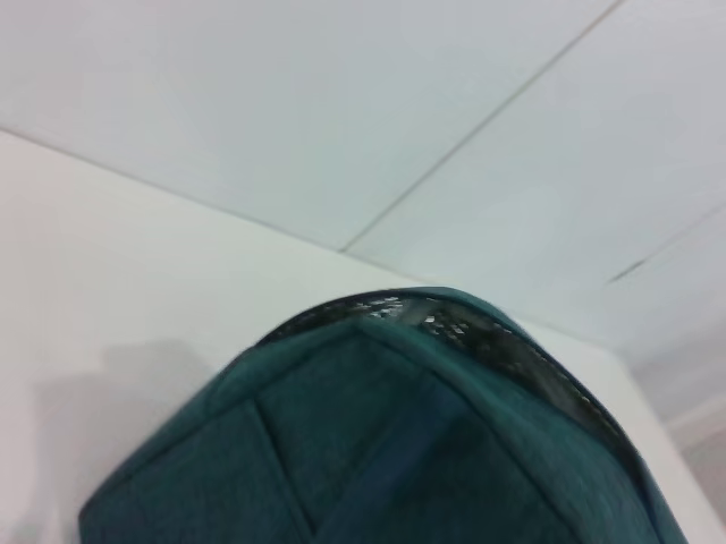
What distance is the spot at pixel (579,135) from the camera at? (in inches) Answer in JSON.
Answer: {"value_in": 22.7}
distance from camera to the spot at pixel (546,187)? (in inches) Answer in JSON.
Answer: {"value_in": 24.6}
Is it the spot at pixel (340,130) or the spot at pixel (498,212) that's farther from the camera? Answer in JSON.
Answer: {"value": "spot at pixel (498,212)"}
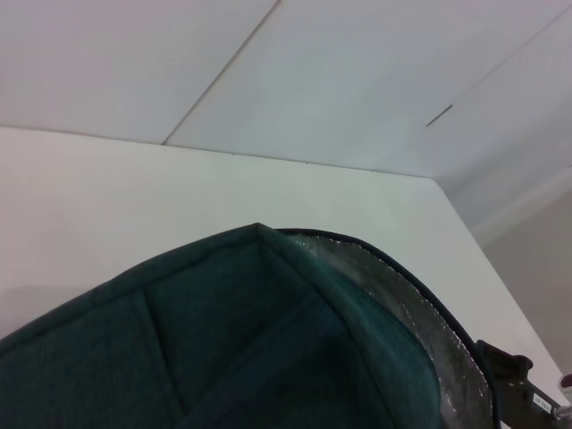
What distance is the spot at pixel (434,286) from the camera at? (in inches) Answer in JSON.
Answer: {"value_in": 29.7}
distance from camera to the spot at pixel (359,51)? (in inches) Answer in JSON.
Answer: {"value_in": 20.4}
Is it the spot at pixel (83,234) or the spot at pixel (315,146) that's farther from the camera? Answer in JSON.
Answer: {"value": "spot at pixel (315,146)"}
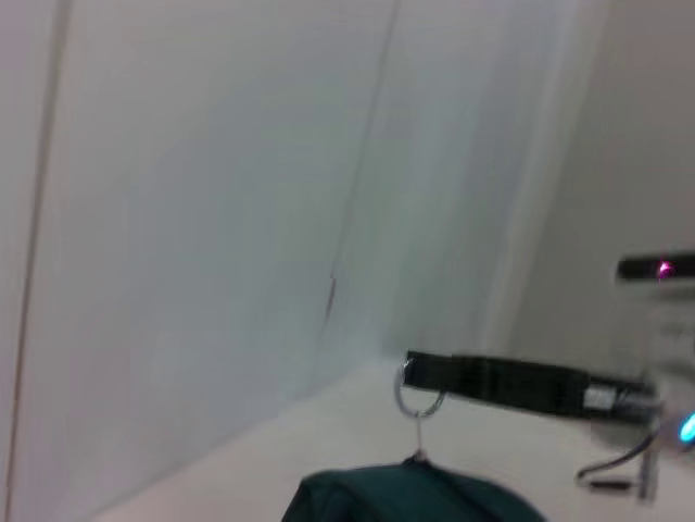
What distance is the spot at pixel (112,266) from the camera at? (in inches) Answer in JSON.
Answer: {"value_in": 16.4}
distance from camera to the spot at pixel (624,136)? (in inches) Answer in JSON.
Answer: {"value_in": 53.5}
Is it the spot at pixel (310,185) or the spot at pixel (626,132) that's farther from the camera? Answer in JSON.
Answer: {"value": "spot at pixel (626,132)"}
